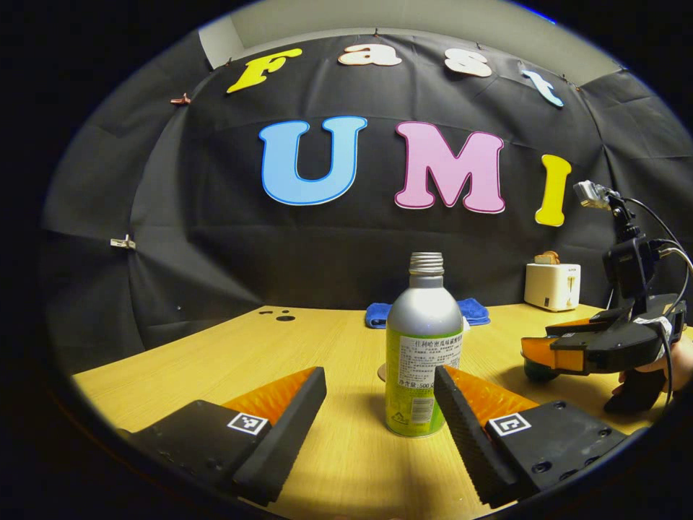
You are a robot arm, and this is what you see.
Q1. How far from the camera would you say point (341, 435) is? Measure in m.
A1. It's about 0.160 m away.

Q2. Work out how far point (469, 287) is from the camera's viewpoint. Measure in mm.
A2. Around 617 mm.

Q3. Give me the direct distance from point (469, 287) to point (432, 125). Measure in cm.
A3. It's about 56.9 cm.

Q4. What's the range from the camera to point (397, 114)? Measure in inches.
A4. 21.9 in from the camera.

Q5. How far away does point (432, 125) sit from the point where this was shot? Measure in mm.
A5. Estimated at 545 mm.

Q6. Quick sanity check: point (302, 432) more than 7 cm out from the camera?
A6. yes

